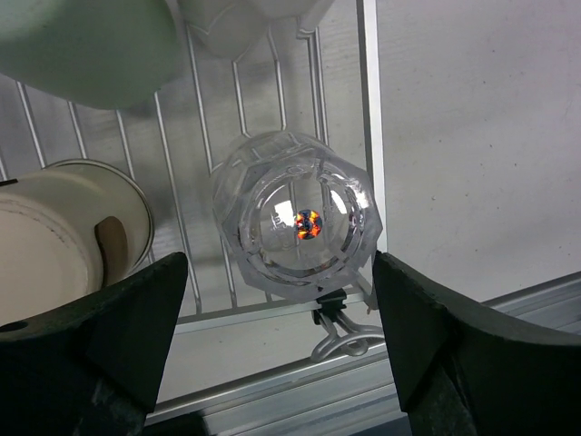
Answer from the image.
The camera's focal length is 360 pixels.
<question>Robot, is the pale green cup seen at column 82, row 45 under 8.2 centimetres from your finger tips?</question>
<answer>no</answer>
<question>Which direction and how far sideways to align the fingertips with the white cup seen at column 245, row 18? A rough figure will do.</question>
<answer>left by 1 centimetre</answer>
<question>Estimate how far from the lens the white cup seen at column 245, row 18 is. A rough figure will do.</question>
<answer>approx. 13 centimetres</answer>
